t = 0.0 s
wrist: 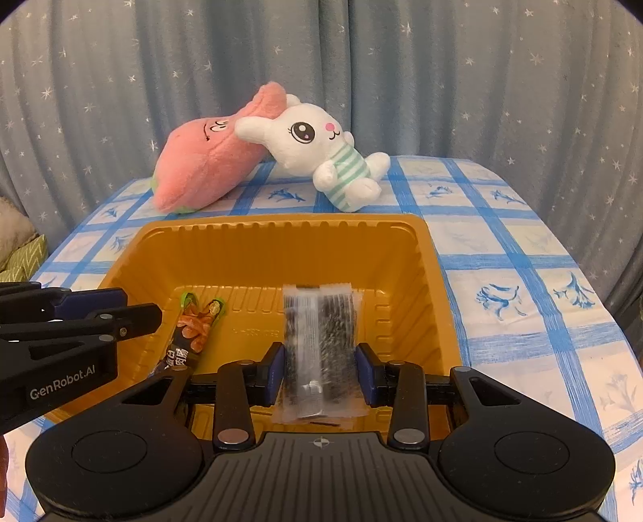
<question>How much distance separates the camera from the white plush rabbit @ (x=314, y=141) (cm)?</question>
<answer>About 31.7 cm.</answer>
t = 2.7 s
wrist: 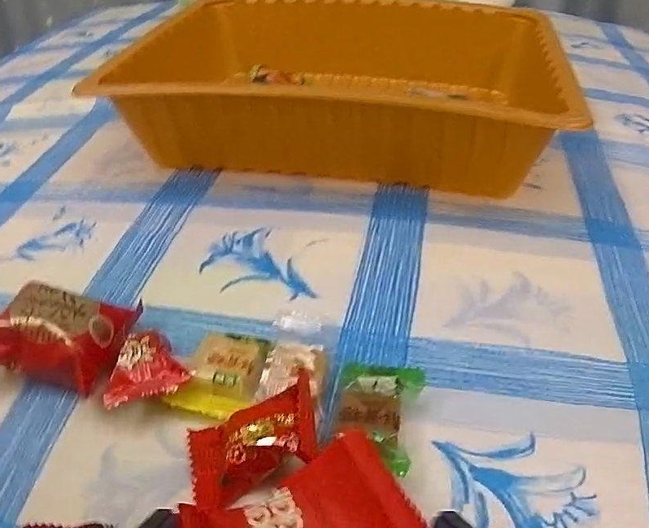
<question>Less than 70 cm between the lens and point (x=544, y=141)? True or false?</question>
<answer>True.</answer>
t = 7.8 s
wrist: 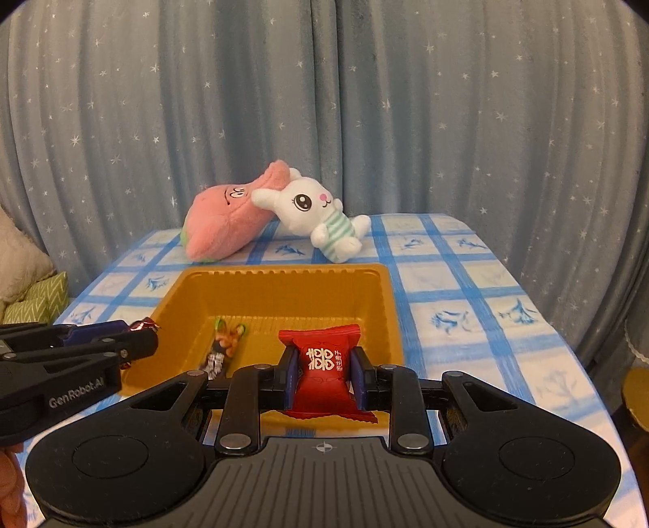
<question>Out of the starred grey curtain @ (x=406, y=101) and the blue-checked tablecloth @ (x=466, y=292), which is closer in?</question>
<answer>It's the blue-checked tablecloth.</answer>
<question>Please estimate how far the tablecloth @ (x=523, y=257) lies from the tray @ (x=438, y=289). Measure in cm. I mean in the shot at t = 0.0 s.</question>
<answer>approx 19.9 cm</answer>
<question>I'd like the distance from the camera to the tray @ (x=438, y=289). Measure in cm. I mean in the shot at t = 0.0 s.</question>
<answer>Close to 18.2 cm.</answer>
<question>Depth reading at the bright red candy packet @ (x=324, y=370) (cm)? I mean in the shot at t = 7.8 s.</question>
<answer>12.5 cm, roughly.</answer>
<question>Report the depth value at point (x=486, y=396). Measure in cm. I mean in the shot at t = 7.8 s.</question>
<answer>It's roughly 7.3 cm from the lens.</answer>
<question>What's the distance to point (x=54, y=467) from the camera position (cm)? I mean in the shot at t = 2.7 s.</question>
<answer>Somewhere near 18.8 cm.</answer>
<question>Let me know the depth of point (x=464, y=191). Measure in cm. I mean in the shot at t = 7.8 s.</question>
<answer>Roughly 71.4 cm.</answer>
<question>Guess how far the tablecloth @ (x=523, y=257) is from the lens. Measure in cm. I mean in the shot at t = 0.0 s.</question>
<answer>That's 29.4 cm.</answer>
